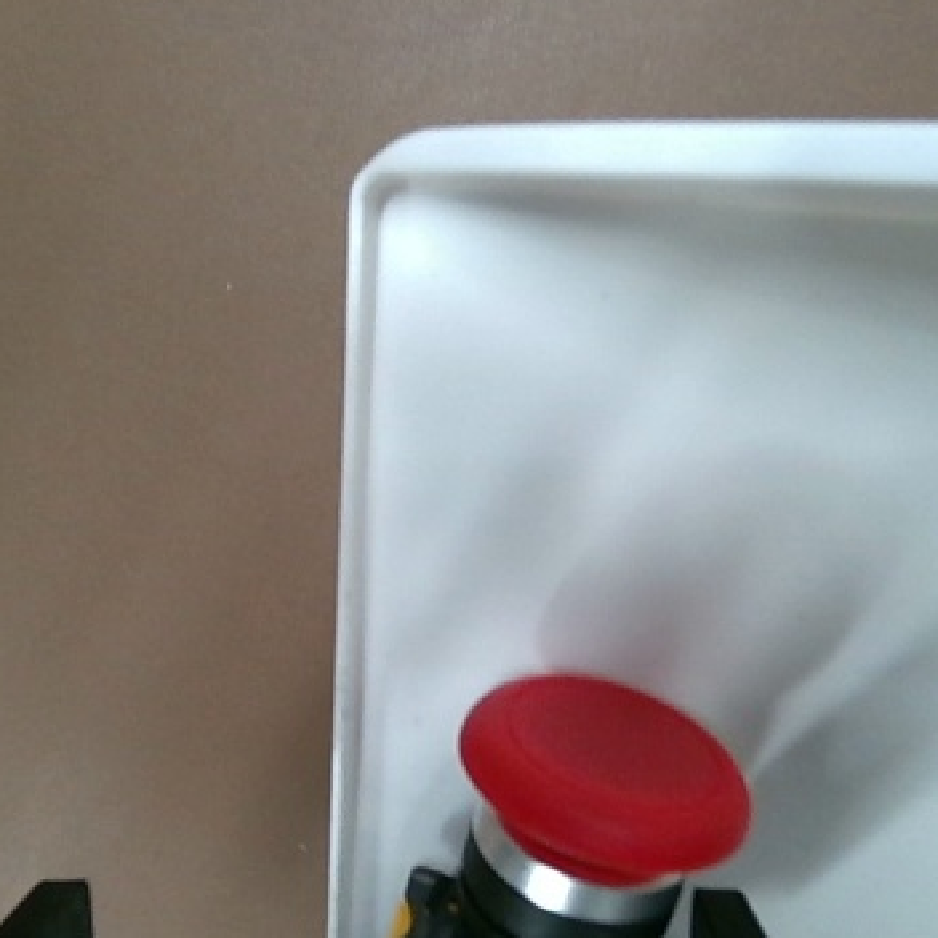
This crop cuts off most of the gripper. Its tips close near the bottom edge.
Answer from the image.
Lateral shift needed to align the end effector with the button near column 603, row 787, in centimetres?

2.8 centimetres right.

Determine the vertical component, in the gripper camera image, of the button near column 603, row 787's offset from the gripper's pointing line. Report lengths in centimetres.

3.1 centimetres up.

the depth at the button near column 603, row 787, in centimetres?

13.4 centimetres.

